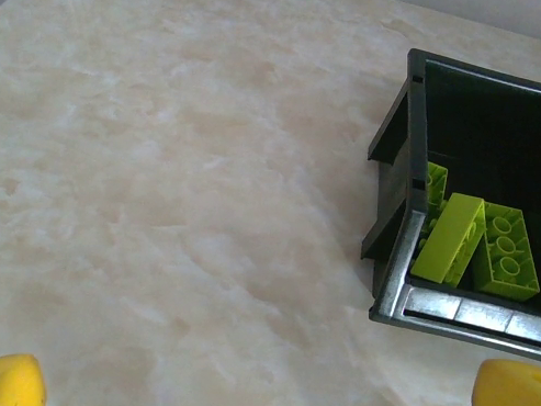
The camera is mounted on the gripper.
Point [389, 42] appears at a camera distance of 45cm.
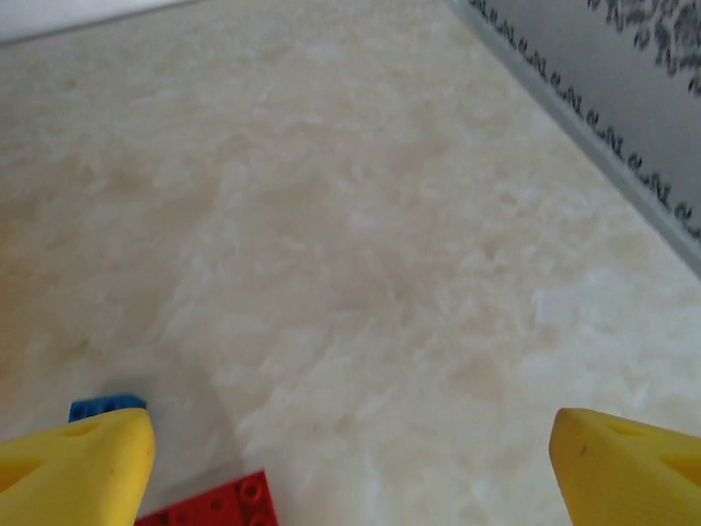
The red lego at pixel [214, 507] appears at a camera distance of 20cm.
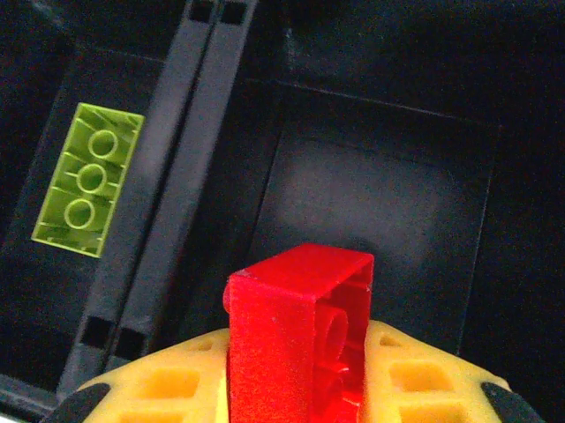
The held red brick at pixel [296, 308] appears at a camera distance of 7cm.
